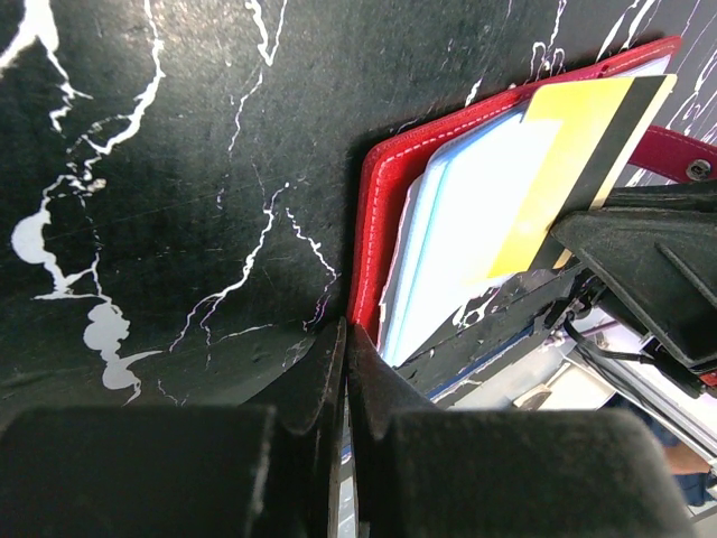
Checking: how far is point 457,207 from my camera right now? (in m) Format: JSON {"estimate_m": 0.123}
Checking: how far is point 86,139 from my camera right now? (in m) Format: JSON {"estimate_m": 0.063}
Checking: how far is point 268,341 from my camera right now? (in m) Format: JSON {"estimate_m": 0.129}
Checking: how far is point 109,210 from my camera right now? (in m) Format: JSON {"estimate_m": 0.072}
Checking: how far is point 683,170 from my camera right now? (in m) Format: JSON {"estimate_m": 0.203}
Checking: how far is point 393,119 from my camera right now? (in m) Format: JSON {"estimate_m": 0.102}
